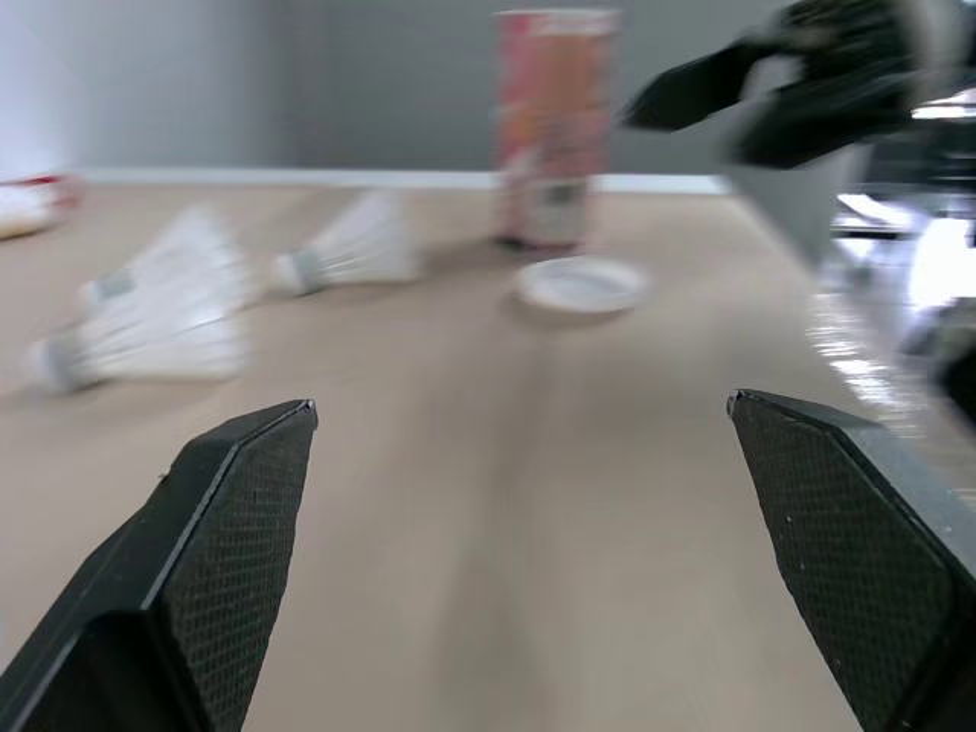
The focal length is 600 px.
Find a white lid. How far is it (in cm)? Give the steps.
Position in the image: (587, 285)
Edge pixels: (517, 285), (647, 285)
Apparent size = 647 - 517 = 130 px
True size ≈ 8.2 cm
Distance from the camera = focal length * true size / apparent size = 600 * 8.2 / 130 = 37.8 cm
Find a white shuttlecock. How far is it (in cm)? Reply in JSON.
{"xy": [368, 247], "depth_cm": 37.1}
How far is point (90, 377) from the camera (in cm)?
26.4
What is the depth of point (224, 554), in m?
0.067
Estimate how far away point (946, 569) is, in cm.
5.7
